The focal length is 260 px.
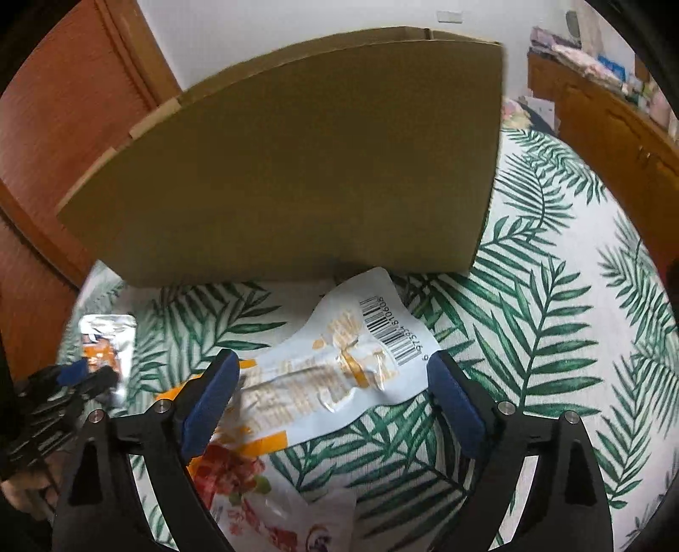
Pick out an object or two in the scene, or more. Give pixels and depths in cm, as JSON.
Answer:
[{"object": "barcode", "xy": [390, 330], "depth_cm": 13.1}, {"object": "red-printed snack packet", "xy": [254, 479], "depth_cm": 10.4}, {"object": "cardboard box", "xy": [296, 178], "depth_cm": 9.8}]

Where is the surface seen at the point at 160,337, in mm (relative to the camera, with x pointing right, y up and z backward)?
(-138, -45, -174)

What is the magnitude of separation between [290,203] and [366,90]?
60 millimetres

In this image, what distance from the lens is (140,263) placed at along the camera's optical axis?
0.559 ft

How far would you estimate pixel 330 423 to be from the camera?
11.5 centimetres

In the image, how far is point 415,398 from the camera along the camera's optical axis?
11.2cm

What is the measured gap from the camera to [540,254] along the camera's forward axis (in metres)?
0.132

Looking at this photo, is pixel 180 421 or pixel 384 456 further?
pixel 384 456

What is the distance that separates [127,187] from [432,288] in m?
0.178

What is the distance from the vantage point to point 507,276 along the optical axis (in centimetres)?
13.2

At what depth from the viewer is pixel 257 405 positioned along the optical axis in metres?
0.128

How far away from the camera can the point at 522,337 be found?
11.1 cm

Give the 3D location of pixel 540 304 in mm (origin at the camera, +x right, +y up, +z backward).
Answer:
(121, -13, -116)

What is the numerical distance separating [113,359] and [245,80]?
241 mm

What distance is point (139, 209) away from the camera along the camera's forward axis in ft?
0.375

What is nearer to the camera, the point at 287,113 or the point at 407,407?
the point at 287,113

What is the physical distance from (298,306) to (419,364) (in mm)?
79
